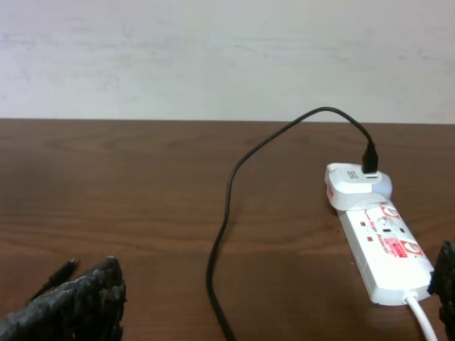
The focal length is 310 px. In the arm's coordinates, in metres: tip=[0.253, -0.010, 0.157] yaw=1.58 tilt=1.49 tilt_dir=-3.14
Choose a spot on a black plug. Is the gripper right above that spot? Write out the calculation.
Black plug: at (371, 156)
Spot straight below the gripper: below the picture
Error right in the picture ≈ 0.113 m
Error up in the picture ≈ 0.237 m
Picture right, in the arm's axes = (cos(yaw), sin(yaw)) = (cos(1.58), sin(1.58)) = (-0.009, 1.000)
Picture up, in the arm's axes = (-sin(yaw), cos(yaw)) = (-1.000, -0.009)
Move = error right × picture right + error up × picture up = 0.113 × (-0.009, 1.000) + 0.237 × (-1.000, -0.009) = (-0.238, 0.111) m
Target = tip + move = (0.253, -0.010) + (-0.238, 0.111) = (0.015, 0.101) m
Length of the move = √((-0.238)² + 0.111²) = 0.263 m
Lined up (within 0.02 m)? 0.263 ≥ 0.02, so no
